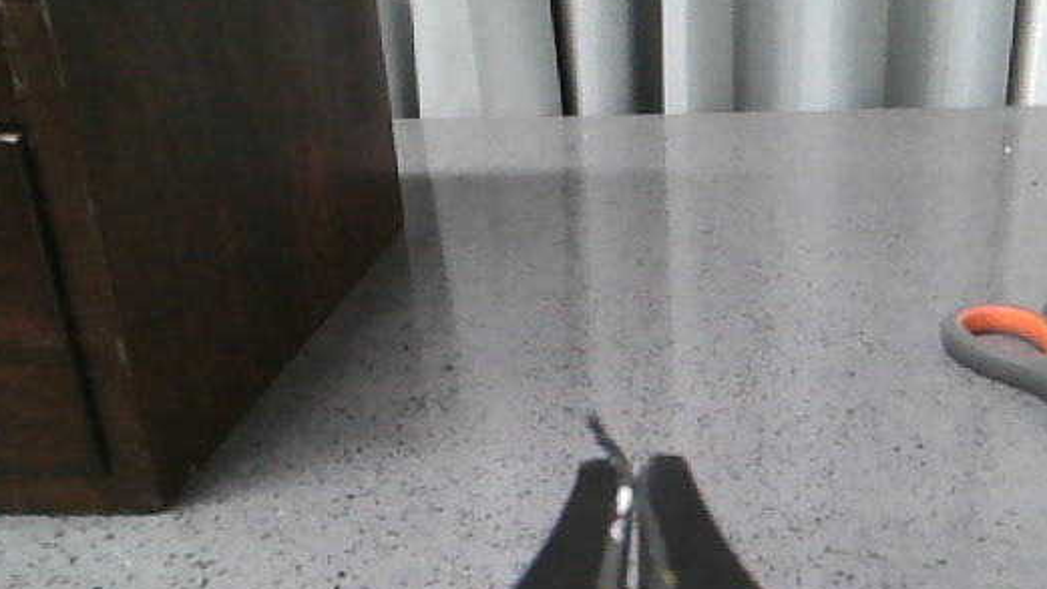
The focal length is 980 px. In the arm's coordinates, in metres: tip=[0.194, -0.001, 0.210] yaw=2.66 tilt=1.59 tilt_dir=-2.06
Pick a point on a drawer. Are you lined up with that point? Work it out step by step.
Drawer: at (41, 431)
Spot straight below the gripper: below the picture
Gap right in the picture ~ -0.167 m
Gap up in the picture ~ 0.143 m
Picture right, in the arm's axes = (cos(yaw), sin(yaw)) = (cos(2.66), sin(2.66)) = (-0.886, 0.463)
Picture up, in the arm's axes = (-sin(yaw), cos(yaw)) = (-0.463, -0.886)
Move = gap right * picture right + gap up * picture up = -0.167 * (-0.886, 0.463) + 0.143 * (-0.463, -0.886) = (0.082, -0.204) m
Goal = tip + move = (0.194, -0.001) + (0.082, -0.204) = (0.276, -0.205) m
Distance to move = sqrt(0.082**2 + (-0.204)**2) = 0.220 m
Lined up (within 0.02 m)? 0.220 >= 0.02, so no
